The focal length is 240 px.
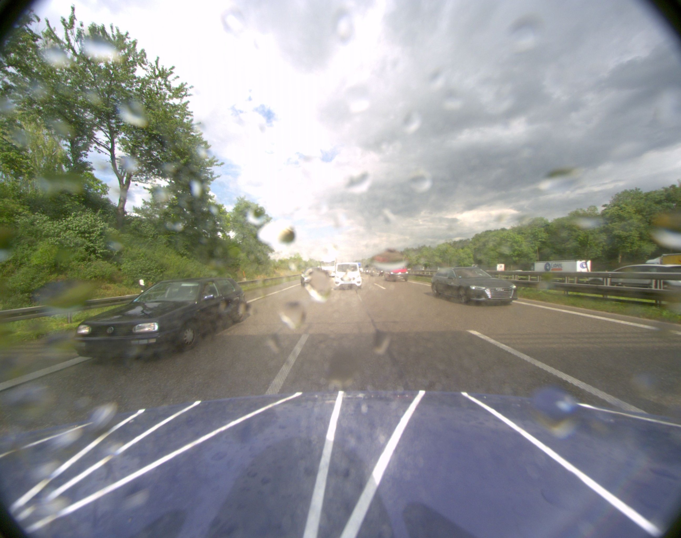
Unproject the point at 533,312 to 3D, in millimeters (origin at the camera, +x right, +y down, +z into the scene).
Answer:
(6487, 1370, 8085)

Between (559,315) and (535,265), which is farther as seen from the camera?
(535,265)

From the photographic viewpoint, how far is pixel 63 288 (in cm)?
1004

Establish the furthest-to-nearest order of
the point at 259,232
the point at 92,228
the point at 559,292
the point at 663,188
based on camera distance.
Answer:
the point at 663,188
the point at 259,232
the point at 92,228
the point at 559,292

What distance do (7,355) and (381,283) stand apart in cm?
2141

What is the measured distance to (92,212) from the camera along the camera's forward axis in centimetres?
1478

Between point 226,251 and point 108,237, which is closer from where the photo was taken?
point 108,237

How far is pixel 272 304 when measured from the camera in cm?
1173

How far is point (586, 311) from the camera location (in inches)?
301

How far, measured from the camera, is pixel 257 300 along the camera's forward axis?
13.4 meters

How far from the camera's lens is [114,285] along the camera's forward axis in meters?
12.6

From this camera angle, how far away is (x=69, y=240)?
11.6m

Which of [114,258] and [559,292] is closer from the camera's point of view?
[559,292]

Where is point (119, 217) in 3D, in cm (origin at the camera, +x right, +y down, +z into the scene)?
(-1545, -377, 1664)

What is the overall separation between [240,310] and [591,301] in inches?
460

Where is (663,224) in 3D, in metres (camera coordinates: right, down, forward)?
(78.85, -11.55, 58.65)

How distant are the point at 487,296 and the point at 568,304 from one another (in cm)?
259

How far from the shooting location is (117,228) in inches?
652

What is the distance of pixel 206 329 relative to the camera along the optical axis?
17.5ft

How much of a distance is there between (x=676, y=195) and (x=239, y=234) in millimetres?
87358

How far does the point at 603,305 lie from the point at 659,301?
56.8 inches

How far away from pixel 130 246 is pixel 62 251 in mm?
4648

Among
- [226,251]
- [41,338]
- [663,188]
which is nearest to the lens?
[41,338]
